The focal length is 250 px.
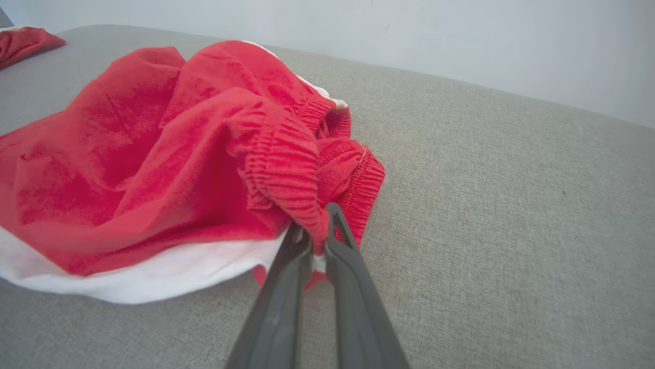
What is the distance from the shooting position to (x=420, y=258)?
140 millimetres

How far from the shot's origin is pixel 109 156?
123 millimetres

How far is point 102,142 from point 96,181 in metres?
0.02

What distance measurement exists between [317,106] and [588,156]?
229 mm

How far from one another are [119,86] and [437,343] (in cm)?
20.5

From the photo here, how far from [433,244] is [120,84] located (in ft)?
0.63

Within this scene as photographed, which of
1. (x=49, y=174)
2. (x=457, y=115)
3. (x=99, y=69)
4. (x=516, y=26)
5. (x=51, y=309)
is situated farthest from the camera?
(x=516, y=26)

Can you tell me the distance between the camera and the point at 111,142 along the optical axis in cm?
12.6

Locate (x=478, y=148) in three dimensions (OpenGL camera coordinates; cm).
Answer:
(12.0, 2.8, -19.6)

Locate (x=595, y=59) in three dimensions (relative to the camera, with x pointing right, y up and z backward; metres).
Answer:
(0.377, 0.175, -0.328)

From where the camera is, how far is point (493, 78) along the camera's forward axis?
398mm

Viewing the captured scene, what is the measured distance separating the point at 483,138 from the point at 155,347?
25.7 centimetres

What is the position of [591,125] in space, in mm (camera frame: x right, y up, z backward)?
(260, 58, -233)

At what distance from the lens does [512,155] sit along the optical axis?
19.3cm

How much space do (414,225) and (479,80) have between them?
1.249 feet

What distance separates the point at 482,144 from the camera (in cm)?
19.9

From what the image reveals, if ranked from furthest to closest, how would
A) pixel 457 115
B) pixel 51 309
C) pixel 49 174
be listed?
pixel 457 115 > pixel 51 309 > pixel 49 174

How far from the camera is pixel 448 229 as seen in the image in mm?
151

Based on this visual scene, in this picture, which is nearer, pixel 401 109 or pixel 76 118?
pixel 76 118

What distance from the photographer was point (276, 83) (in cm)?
17.1

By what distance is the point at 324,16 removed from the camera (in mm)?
427

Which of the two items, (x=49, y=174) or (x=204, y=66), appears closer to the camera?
(x=49, y=174)

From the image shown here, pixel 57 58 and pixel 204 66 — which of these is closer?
pixel 204 66
